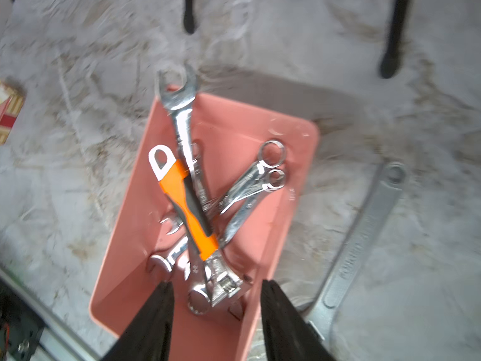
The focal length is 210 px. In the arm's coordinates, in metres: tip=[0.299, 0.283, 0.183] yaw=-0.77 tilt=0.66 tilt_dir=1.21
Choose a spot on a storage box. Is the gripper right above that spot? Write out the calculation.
Storage box: pixel (129, 232)
Spot straight below the gripper: (259, 236)
Error right in the image ≈ -0.134 m
Error up in the image ≈ 0.006 m
Image right, in the arm's axes = (cos(yaw), sin(yaw)) = (cos(-0.77), sin(-0.77)) = (0.718, -0.696)
Image up, in the arm's axes = (-sin(yaw), cos(yaw)) = (0.696, 0.718)
Move = error right × image right + error up × image up = -0.134 × (0.718, -0.696) + 0.006 × (0.696, 0.718) = (-0.092, 0.098) m
New position = tip + move = (0.299, 0.283) + (-0.092, 0.098) = (0.207, 0.381) m
Distance to move = √((-0.092)² + 0.098²) = 0.134 m
Lined up (within 0.02 m)? 0.134 ≥ 0.02, so no
